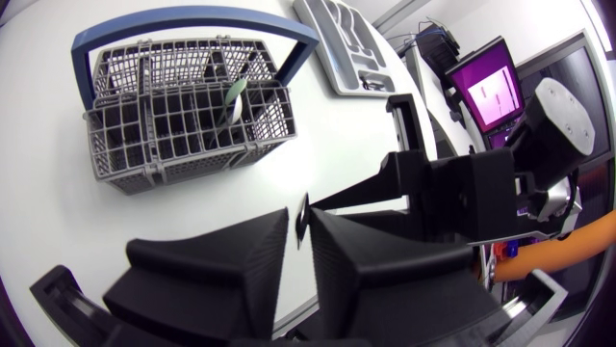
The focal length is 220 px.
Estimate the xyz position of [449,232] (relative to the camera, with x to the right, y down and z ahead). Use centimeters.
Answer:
(9.8, 4.9, 11.1)

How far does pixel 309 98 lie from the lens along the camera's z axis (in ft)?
1.46

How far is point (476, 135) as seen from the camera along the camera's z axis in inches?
58.52

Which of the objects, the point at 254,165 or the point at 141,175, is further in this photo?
the point at 254,165

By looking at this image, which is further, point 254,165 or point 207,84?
point 254,165

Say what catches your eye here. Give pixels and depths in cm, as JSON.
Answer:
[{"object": "grey drawer organizer", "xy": [344, 41], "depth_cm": 51.4}]

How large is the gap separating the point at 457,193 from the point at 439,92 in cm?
128.9

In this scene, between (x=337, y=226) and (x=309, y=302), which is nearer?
(x=337, y=226)

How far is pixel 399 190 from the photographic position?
0.423 ft

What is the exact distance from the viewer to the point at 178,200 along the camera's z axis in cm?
26.1

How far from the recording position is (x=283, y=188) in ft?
1.16

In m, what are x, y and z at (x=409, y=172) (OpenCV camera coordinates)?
(0.074, 0.010, 0.132)

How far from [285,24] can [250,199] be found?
0.24 m

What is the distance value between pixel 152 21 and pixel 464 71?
4.368 ft

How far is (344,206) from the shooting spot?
0.14 meters

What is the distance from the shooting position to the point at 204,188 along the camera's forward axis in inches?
11.26

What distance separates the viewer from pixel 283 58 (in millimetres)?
441

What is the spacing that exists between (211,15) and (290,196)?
291mm
